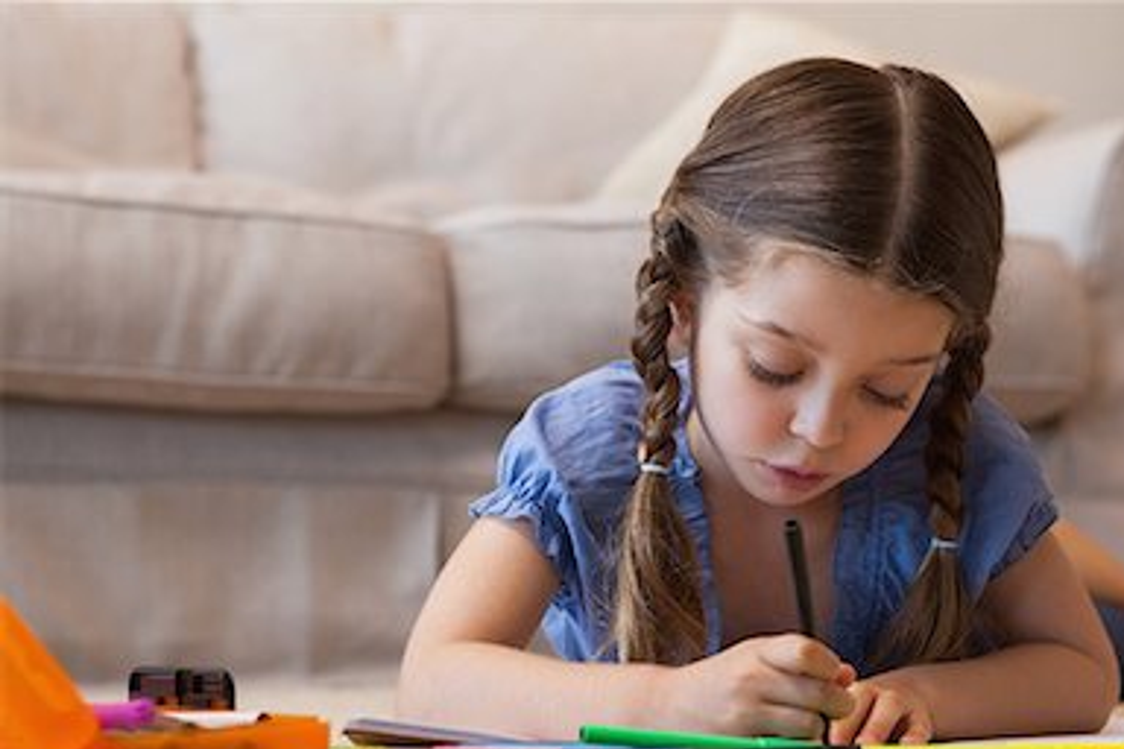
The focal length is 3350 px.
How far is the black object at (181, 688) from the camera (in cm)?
165.2
